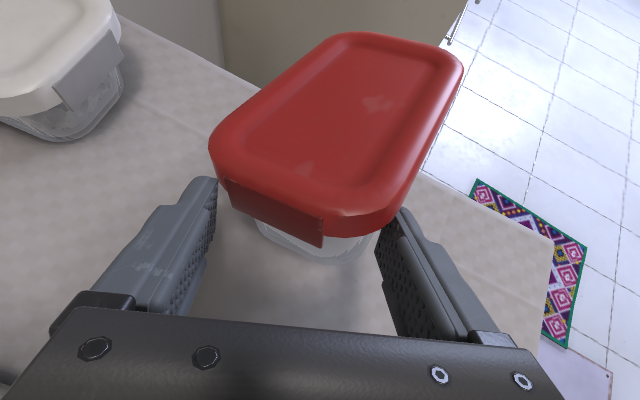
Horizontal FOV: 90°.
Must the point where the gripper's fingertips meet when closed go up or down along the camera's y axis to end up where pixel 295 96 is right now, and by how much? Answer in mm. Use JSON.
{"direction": "up", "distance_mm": 67}

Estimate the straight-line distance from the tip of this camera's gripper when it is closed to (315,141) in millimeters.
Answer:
38

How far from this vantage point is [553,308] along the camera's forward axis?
107.5 cm

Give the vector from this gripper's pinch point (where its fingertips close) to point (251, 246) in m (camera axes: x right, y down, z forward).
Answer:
(-0.038, 0.024, 0.068)

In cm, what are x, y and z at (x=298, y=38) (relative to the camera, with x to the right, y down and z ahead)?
(-5.8, -43.6, 87.1)

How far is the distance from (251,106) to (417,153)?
8.8 cm

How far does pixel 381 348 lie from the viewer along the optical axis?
65 mm

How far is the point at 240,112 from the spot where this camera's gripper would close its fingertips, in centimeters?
6.4

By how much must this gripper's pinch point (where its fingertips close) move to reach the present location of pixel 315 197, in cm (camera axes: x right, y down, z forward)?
(0.7, -0.9, -2.5)

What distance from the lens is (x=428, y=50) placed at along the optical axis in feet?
0.711

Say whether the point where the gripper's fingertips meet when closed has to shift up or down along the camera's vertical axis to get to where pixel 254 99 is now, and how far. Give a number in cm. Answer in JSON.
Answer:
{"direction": "up", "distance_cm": 6.3}

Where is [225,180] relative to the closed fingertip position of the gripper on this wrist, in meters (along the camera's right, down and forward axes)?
(-0.033, -0.017, -0.010)

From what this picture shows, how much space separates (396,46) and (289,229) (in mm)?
158

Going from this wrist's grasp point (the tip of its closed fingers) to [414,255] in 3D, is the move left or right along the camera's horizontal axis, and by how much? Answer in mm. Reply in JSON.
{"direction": "right", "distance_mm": 43}

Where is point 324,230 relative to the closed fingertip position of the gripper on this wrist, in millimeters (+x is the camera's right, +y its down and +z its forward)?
(10, 4, -20)

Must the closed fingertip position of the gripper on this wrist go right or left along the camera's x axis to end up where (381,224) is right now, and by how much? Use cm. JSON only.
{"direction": "right", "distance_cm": 3.5}

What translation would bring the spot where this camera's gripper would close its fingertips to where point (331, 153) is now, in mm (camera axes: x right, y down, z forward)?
(14, -30, -1)

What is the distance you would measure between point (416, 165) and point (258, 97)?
9.2 centimetres

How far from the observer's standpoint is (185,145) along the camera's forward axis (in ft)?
0.789

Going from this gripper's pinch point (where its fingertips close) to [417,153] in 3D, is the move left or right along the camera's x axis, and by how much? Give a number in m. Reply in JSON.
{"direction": "right", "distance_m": 0.053}
